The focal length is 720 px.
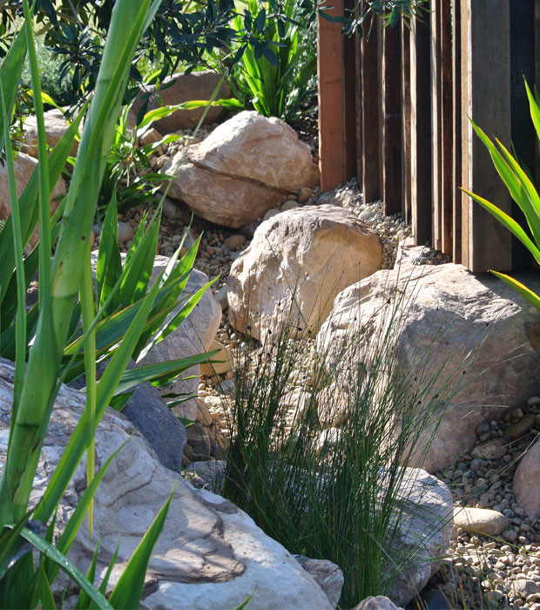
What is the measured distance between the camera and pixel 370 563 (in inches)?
69.6

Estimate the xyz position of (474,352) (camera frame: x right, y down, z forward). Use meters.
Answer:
(0.86, 0.20, 3.02)

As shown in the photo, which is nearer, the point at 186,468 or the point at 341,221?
the point at 186,468

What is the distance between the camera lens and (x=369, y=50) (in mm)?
4441

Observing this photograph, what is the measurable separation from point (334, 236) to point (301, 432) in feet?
7.20

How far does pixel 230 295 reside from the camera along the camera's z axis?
4574 mm

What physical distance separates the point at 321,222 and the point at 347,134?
116 centimetres

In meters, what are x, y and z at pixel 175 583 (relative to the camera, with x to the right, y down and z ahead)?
(-0.14, 0.42, 1.09)

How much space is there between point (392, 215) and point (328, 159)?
913 millimetres

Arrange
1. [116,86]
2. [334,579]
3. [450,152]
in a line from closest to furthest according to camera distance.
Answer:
[116,86] → [334,579] → [450,152]

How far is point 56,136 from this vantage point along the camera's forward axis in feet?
17.4

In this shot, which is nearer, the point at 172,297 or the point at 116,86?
the point at 116,86

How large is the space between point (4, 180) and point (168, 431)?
3065mm

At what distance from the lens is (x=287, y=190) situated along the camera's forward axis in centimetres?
530

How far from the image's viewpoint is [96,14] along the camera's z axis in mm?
2072

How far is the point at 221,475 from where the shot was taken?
2.16m

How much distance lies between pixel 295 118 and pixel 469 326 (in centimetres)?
302

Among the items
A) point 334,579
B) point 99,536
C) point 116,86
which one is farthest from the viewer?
point 334,579

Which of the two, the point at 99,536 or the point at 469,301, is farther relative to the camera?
the point at 469,301

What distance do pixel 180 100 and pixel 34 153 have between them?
134 centimetres

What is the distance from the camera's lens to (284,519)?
1.80m

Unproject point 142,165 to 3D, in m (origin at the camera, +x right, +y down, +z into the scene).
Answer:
(-0.92, -1.01, 5.23)

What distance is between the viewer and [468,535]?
2531 millimetres
